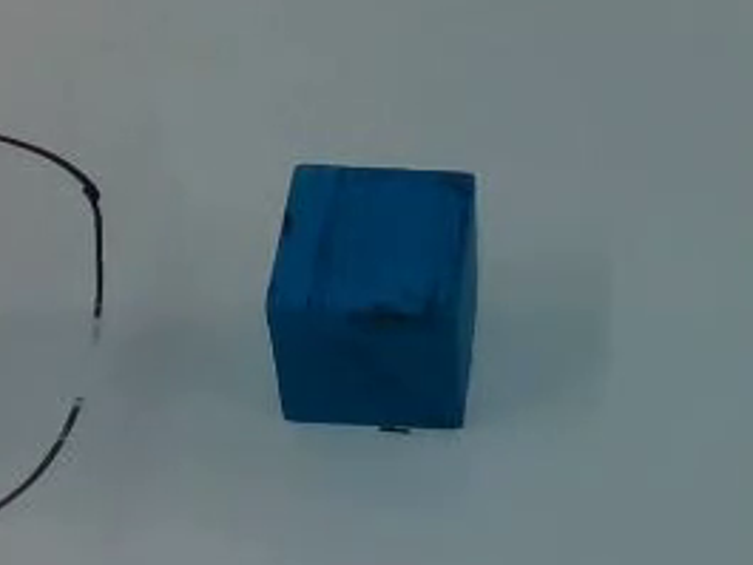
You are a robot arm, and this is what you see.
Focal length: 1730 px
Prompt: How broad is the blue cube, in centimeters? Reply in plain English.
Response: Width-wise, the blue cube comes in at 5 centimetres.

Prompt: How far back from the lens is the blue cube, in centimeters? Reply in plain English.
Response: From the lens, the blue cube is about 43 centimetres away.

